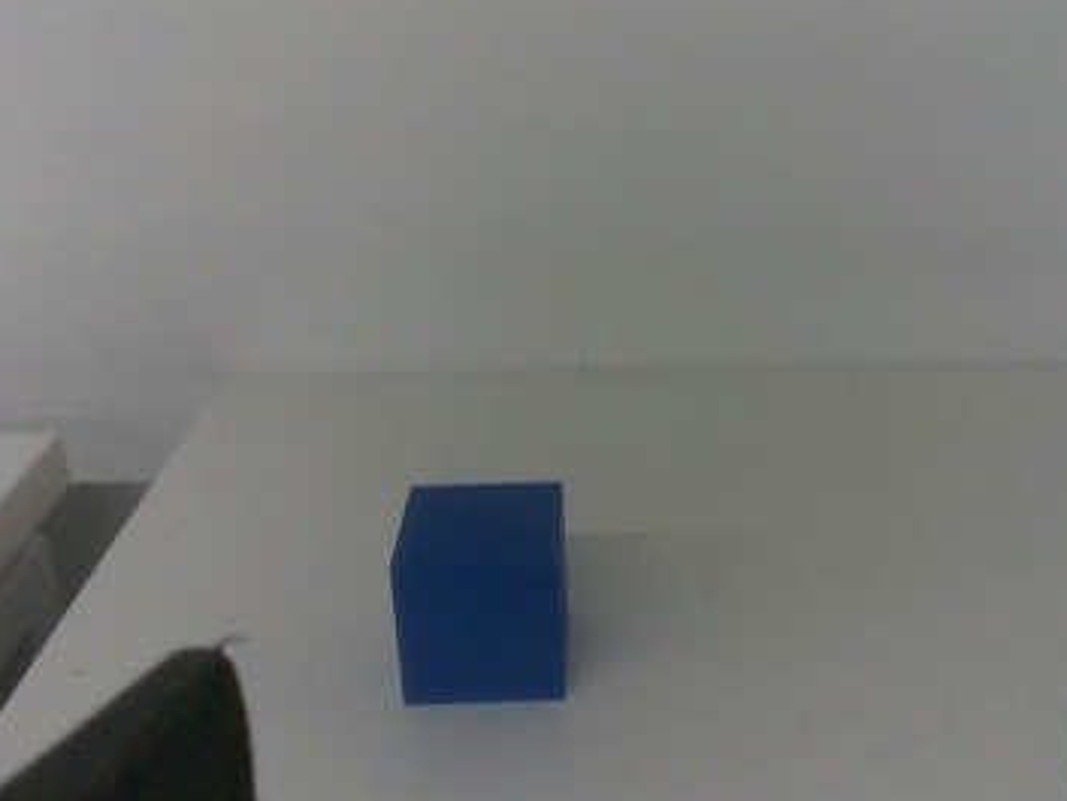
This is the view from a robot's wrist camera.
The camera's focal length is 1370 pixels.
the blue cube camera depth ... 0.402 metres
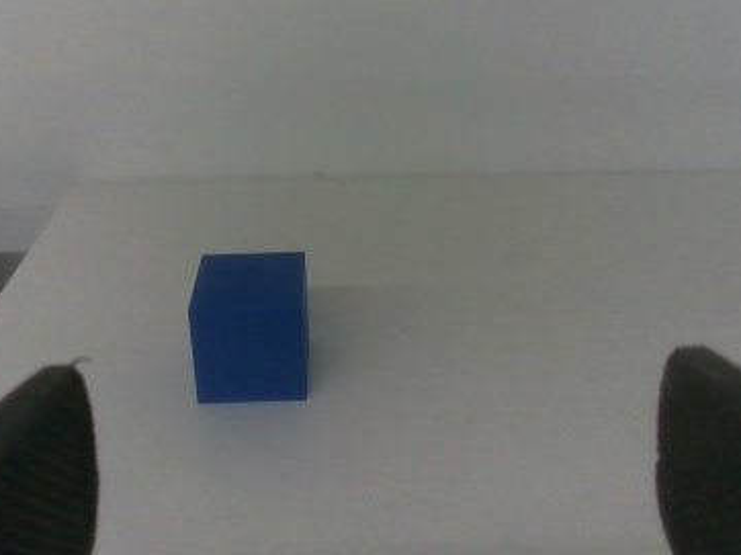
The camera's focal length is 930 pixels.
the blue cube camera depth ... 0.404 metres
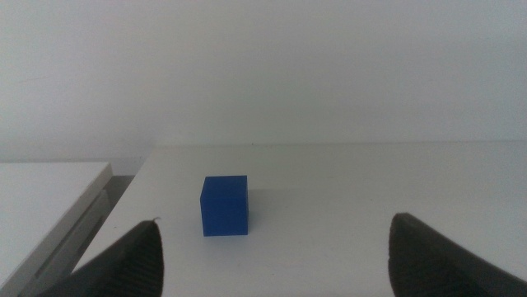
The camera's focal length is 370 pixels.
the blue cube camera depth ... 0.405 metres
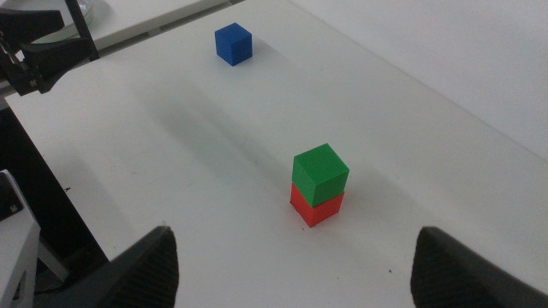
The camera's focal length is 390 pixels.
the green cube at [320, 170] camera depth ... 0.471 metres
